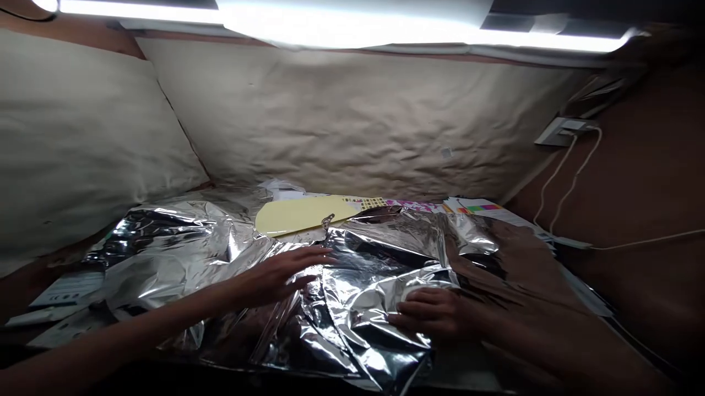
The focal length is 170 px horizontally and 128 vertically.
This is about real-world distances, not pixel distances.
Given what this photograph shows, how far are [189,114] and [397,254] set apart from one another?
32.62 inches

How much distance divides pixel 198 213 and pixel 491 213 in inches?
36.10

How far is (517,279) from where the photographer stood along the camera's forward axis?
0.412 meters

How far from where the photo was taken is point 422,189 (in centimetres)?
66.7

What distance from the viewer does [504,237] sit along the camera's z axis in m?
0.495

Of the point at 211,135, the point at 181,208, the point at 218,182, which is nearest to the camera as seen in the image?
the point at 181,208

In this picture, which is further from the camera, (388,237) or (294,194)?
(294,194)

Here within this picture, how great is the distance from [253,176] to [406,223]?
24.66 inches

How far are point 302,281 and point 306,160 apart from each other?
484 millimetres

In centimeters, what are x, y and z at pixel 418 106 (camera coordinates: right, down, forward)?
(19.7, -32.5, 46.0)

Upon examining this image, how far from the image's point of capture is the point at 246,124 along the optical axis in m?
0.523

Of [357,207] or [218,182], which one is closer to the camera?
[357,207]

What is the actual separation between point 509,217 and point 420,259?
398mm

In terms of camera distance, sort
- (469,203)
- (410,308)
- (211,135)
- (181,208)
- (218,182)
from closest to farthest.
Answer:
(410,308), (181,208), (211,135), (469,203), (218,182)

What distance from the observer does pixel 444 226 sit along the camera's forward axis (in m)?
0.561

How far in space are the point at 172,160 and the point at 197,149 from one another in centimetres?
12.7

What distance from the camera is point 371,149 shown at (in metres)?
0.557

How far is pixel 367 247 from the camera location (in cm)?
45.2

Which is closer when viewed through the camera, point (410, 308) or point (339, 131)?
point (410, 308)

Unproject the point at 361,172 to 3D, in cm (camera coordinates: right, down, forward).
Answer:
(6.1, -12.4, 62.7)

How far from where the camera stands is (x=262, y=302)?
25.1 cm

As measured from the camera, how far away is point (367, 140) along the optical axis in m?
0.542

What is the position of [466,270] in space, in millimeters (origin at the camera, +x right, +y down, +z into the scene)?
(298, 237, 421)
